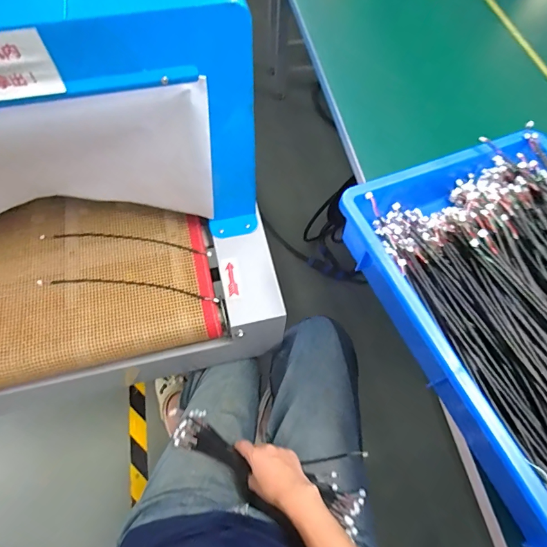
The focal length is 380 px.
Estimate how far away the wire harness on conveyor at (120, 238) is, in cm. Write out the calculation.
Endpoints: (56, 234), (207, 251)
Real size: about 25.2 cm
Size in the image = sqrt((207 - 56)^2 + (251 - 234)^2) = 152 px
Depth = focal length * real size / size in the image = 380 * 25.2 / 152 = 63.0 cm
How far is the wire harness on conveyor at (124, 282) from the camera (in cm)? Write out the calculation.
Endpoints: (52, 280), (219, 300)
Real size: about 26.2 cm
Size in the image = sqrt((219 - 52)^2 + (300 - 280)^2) = 168 px
Depth = focal length * real size / size in the image = 380 * 26.2 / 168 = 59.3 cm
